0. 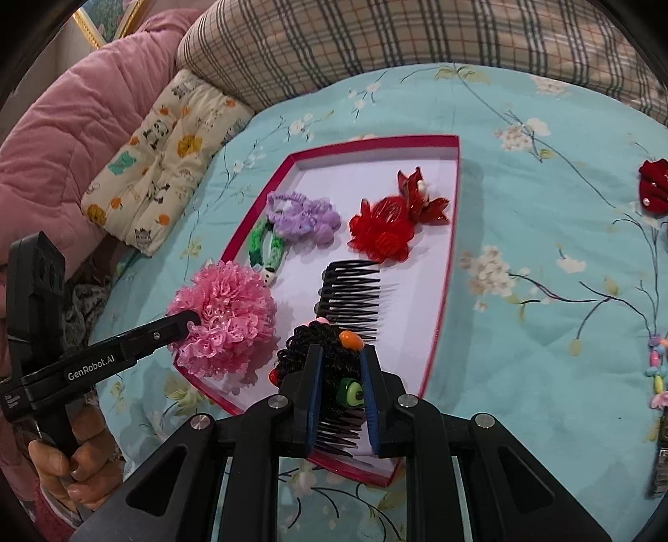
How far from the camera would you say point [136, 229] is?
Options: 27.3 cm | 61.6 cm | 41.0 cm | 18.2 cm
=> 41.0 cm
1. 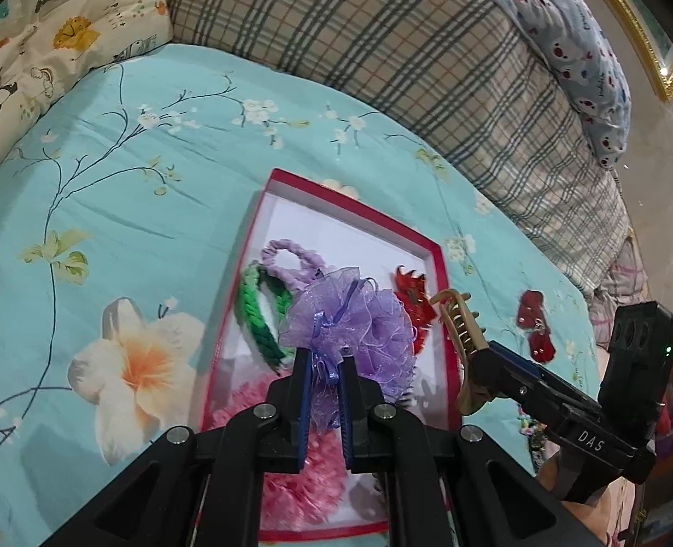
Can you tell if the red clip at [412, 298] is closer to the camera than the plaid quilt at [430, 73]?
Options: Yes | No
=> Yes
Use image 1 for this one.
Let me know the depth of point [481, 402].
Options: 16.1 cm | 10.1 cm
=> 16.1 cm
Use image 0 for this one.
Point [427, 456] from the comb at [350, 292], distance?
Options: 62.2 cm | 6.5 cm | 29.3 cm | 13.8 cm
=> 13.8 cm
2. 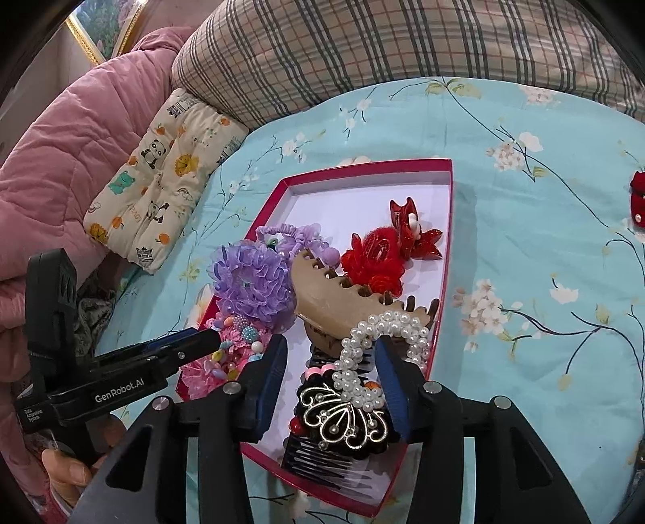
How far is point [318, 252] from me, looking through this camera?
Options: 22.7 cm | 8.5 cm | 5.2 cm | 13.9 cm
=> 22.7 cm
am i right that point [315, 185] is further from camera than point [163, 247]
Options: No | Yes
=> No
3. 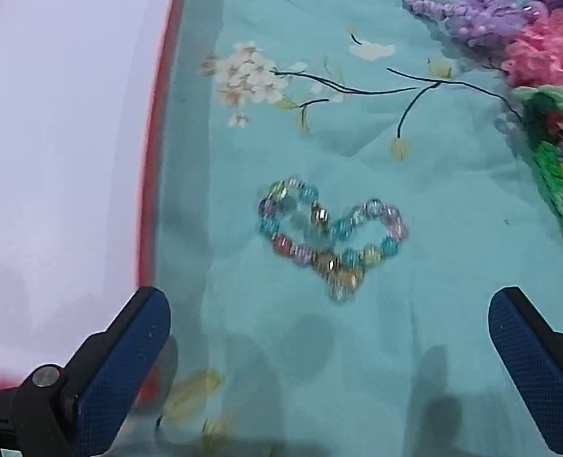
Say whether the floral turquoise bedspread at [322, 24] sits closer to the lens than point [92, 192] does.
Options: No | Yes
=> No
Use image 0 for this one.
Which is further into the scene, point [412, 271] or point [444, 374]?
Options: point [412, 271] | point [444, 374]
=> point [412, 271]
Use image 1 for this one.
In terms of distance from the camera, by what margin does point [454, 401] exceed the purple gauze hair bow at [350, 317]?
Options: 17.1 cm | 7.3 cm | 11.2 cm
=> 11.2 cm
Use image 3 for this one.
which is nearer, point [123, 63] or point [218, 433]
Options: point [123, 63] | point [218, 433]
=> point [218, 433]
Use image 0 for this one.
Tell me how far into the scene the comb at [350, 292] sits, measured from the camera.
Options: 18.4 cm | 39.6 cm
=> 18.4 cm
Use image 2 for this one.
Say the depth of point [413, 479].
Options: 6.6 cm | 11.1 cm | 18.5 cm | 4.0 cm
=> 11.1 cm
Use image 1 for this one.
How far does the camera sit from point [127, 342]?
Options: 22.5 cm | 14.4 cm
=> 14.4 cm
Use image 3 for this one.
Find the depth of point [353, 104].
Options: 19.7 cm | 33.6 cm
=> 19.7 cm
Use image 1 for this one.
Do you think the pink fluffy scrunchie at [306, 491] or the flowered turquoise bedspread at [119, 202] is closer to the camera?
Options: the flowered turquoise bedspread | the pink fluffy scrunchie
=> the pink fluffy scrunchie
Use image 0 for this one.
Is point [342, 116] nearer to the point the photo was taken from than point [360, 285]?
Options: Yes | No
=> No
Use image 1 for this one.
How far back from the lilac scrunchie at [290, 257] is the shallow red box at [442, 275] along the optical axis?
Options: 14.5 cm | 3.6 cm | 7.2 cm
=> 7.2 cm
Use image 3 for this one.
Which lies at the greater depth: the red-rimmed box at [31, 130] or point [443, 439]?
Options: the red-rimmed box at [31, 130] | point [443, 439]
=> the red-rimmed box at [31, 130]
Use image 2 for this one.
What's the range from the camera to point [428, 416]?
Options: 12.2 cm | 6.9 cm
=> 6.9 cm
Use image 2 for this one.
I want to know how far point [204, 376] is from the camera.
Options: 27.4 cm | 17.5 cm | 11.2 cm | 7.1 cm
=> 17.5 cm
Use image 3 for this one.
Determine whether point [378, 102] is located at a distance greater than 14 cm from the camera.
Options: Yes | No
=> Yes
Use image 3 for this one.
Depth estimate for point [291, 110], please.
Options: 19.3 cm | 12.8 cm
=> 19.3 cm
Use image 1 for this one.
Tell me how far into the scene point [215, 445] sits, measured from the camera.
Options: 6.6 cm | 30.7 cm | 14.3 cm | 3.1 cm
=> 6.6 cm
